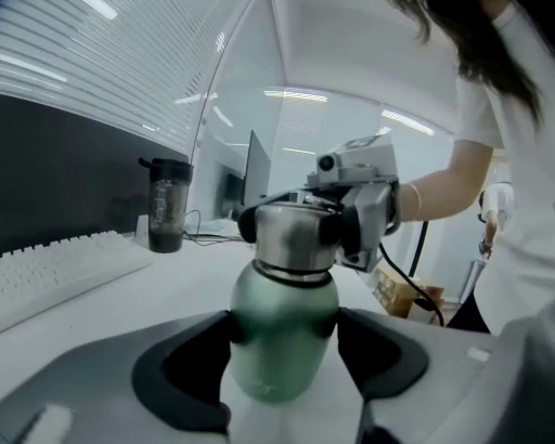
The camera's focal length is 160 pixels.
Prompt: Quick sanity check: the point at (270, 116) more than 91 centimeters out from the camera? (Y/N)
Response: Y

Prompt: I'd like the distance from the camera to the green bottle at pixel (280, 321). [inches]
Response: 3.2 inches

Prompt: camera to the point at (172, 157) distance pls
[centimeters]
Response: 42.2 centimeters

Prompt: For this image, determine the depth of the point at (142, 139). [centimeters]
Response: 30.4 centimeters

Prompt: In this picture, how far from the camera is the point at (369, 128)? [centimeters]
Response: 153.4 centimeters

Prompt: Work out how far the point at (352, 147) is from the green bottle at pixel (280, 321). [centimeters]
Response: 18.1 centimeters

